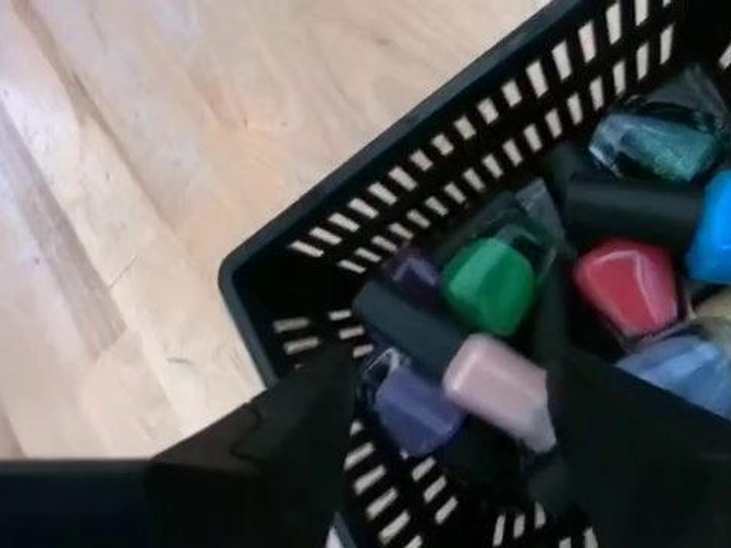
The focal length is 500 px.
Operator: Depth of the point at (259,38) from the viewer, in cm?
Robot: 20.7 centimetres.
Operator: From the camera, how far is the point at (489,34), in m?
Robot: 0.164 metres.
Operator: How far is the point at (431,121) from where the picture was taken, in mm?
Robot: 115 millimetres.
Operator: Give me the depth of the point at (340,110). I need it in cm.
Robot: 18.8 centimetres.
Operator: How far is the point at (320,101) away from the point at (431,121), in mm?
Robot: 89 millimetres.
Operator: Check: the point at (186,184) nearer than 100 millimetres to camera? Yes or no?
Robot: No.
